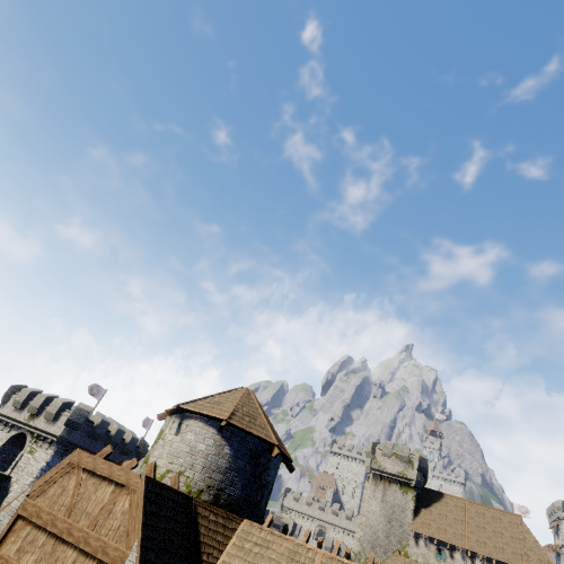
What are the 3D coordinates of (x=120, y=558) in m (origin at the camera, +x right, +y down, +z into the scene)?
(-4.14, 7.20, 10.13)

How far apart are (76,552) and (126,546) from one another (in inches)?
62.4

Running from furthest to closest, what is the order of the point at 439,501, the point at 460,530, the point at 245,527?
the point at 439,501, the point at 460,530, the point at 245,527

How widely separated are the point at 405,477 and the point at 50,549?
153ft

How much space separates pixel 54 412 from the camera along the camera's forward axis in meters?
36.3

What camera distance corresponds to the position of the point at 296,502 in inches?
3262

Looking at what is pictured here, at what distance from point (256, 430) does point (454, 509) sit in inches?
1732

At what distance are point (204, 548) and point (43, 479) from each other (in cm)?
564

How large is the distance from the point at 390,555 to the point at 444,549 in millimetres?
6222

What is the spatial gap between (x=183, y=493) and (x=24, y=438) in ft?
113

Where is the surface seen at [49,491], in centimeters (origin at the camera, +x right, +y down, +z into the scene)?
(-718, 653, 1216)

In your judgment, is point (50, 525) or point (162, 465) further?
point (162, 465)

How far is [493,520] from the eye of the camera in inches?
1736

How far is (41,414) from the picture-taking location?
123ft

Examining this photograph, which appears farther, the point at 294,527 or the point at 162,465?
the point at 294,527

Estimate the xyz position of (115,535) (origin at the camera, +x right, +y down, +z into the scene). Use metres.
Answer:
(-4.49, 6.94, 10.64)

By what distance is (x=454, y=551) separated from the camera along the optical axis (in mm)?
42161

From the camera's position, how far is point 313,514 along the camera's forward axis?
80.3 m

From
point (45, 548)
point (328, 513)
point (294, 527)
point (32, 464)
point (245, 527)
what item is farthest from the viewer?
point (328, 513)

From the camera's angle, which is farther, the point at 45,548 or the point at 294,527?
the point at 294,527

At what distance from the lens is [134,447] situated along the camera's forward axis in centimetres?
4161

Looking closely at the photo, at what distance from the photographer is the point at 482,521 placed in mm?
44155

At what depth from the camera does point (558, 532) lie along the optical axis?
253 feet
